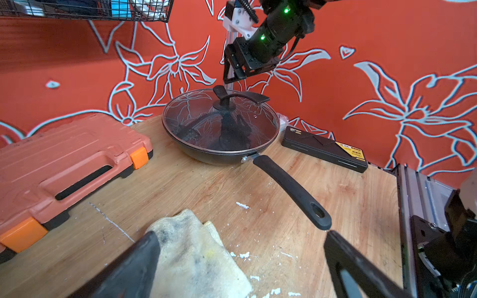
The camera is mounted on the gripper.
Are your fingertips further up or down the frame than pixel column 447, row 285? up
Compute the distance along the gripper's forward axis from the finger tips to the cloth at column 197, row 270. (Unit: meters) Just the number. 0.070
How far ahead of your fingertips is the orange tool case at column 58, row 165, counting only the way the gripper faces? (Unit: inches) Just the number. 7.5
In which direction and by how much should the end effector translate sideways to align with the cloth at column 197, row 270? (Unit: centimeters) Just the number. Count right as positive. -6.1
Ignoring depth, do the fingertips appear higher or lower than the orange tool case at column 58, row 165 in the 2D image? lower
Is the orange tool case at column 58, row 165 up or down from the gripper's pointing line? down
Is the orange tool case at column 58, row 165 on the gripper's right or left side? left
